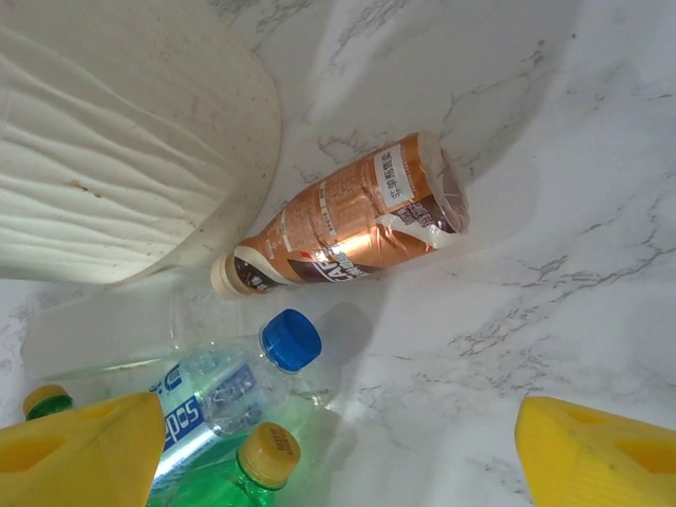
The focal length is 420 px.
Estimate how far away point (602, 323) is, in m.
0.19
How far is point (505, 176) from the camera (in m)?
0.23
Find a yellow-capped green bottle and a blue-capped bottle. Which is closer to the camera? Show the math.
Yellow-capped green bottle: pixel (50, 398), depth ≈ 32.5 cm
Blue-capped bottle: pixel (222, 390), depth ≈ 23.0 cm
Compare the depths: 23.0 < 32.5
Closer to the camera: blue-capped bottle
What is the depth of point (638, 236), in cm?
19.1
